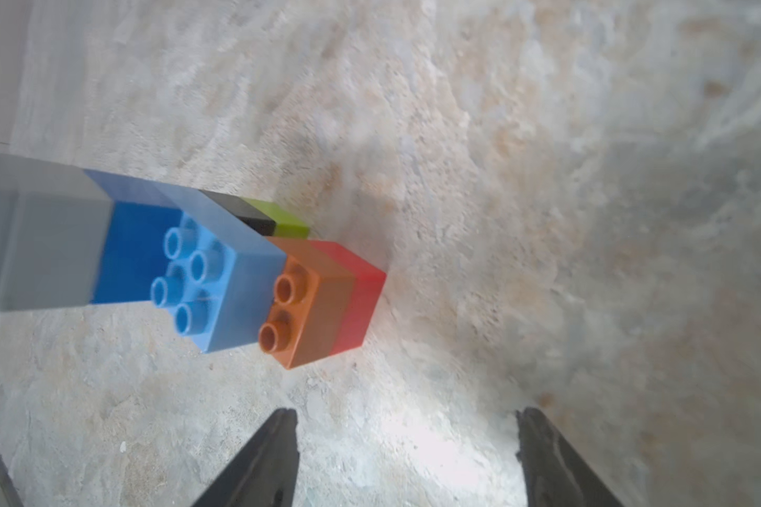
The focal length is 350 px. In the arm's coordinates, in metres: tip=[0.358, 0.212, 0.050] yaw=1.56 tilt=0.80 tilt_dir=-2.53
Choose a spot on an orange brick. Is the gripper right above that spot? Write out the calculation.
Orange brick: pixel (312, 289)
Spot straight below the gripper: (458, 387)
Error right in the picture ≈ -0.031 m
Error up in the picture ≈ 0.033 m
Picture right, in the arm's axes = (cos(yaw), sin(yaw)) = (cos(1.56), sin(1.56)) = (0.011, 1.000)
Picture up, in the arm's axes = (-sin(yaw), cos(yaw)) = (-1.000, 0.011)
Move = error right × picture right + error up × picture up = -0.031 × (0.011, 1.000) + 0.033 × (-1.000, 0.011) = (-0.033, -0.031) m
Goal = tip + move = (0.358, 0.212) + (-0.033, -0.031) = (0.325, 0.181) m
Length of the move = √((-0.033)² + (-0.031)²) = 0.045 m
Lined up (within 0.02 m)? 0.045 ≥ 0.02, so no
